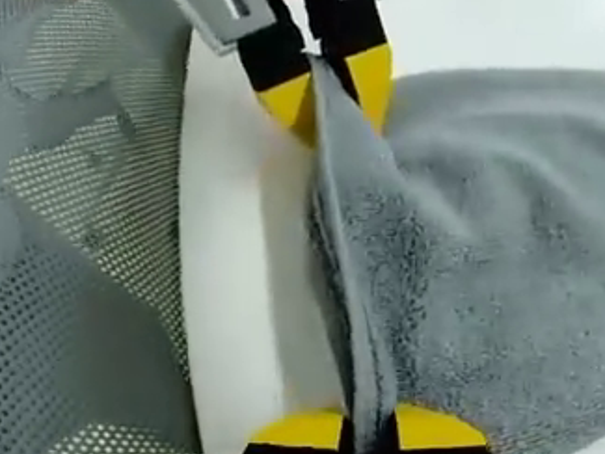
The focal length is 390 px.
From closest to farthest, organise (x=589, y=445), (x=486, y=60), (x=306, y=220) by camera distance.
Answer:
(x=589, y=445), (x=306, y=220), (x=486, y=60)

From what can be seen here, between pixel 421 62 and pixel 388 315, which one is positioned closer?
pixel 388 315

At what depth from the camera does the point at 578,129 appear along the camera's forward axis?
0.170 meters

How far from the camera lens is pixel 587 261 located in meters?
0.135

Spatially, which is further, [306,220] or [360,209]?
[306,220]

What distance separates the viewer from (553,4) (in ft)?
0.848

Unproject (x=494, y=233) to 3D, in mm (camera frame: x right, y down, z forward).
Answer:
(77, 2, 146)

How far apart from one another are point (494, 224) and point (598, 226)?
54mm

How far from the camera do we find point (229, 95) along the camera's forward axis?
21.8 cm

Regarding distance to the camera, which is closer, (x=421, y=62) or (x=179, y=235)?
(x=179, y=235)

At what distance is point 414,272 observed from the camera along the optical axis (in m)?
0.140

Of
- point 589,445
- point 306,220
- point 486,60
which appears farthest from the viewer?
point 486,60

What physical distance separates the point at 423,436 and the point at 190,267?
0.119 metres

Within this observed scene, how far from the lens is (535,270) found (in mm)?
137

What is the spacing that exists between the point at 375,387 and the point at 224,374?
63 mm

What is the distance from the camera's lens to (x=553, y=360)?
120 millimetres

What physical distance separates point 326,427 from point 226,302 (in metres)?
0.078

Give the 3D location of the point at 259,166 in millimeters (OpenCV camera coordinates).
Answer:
(-21, -29, 189)

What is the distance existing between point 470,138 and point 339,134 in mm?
66

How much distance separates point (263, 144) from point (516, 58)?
6.93 inches

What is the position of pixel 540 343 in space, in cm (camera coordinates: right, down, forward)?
(8.8, 4.4, 12.4)

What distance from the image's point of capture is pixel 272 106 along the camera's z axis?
5.99 inches

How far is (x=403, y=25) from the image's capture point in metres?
0.242
